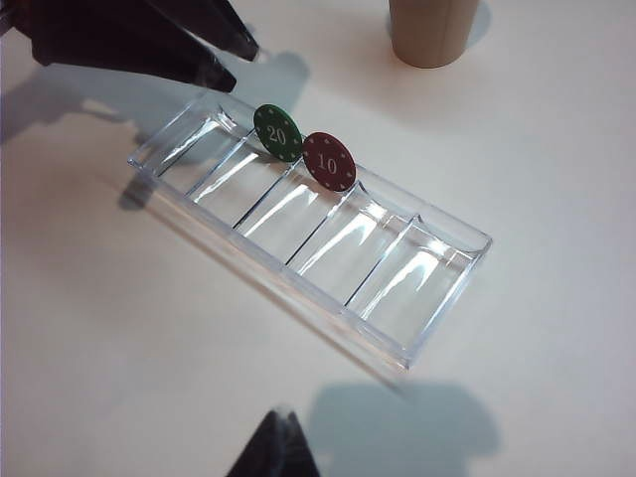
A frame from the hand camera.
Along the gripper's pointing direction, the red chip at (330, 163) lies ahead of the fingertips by 182 millimeters.
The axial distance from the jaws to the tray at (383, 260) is 147 millimeters.
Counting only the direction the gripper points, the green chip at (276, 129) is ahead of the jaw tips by 204 millimeters.
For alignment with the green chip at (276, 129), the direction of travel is left.
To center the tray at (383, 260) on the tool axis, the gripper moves 39 millimeters to the right and 62 millimeters down.
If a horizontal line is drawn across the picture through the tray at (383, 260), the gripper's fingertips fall below it.
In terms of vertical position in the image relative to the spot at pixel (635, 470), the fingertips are further up.
